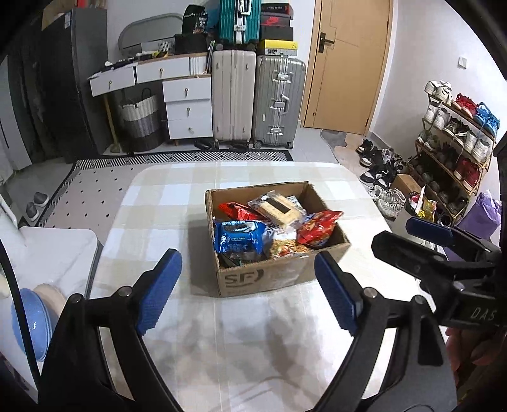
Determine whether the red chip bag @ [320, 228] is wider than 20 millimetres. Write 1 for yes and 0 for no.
1

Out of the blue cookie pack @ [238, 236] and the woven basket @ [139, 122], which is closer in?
the blue cookie pack

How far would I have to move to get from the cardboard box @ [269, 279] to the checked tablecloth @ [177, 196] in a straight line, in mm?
around 351 millimetres

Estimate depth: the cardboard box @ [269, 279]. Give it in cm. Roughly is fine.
around 31 centimetres

